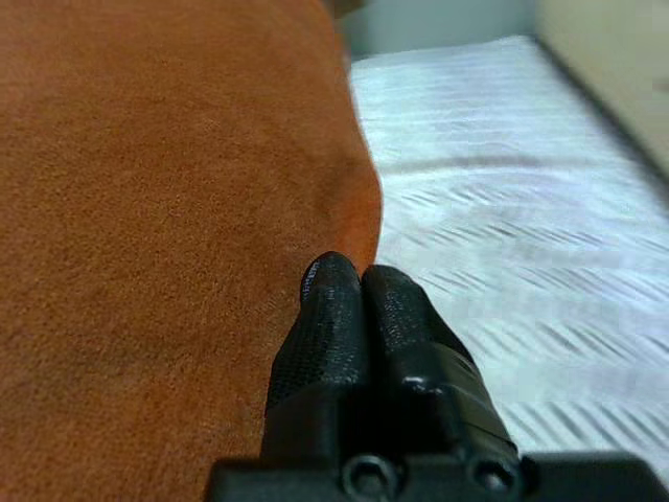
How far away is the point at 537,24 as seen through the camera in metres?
0.829

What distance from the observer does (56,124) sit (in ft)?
0.369

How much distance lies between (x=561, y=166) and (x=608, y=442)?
1.198 ft

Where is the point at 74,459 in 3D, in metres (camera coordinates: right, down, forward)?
(-0.048, 0.039, 0.079)

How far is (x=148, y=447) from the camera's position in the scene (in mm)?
83

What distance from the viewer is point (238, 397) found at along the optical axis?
0.311ft

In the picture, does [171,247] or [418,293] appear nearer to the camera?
[418,293]

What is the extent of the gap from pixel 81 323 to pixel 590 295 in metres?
0.416

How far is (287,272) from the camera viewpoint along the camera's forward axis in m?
0.116

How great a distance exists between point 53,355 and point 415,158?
0.537 m

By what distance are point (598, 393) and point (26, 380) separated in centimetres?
35.9

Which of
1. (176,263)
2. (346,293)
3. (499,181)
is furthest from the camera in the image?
(499,181)

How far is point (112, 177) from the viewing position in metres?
0.110

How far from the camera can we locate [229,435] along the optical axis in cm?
9.0

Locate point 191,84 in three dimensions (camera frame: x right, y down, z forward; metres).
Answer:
(-0.049, -0.056, 0.144)

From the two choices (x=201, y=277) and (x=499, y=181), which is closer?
(x=201, y=277)

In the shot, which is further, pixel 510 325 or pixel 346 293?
pixel 510 325

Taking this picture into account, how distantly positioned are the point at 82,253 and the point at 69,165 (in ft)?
0.088

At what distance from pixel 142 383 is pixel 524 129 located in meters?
0.660

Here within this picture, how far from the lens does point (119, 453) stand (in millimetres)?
81

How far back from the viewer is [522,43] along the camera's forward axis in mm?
849

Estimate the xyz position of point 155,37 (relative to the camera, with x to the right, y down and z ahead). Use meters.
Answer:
(-0.065, -0.076, 0.153)

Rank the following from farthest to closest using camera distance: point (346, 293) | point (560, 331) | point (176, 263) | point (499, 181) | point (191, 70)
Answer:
point (499, 181), point (560, 331), point (191, 70), point (176, 263), point (346, 293)
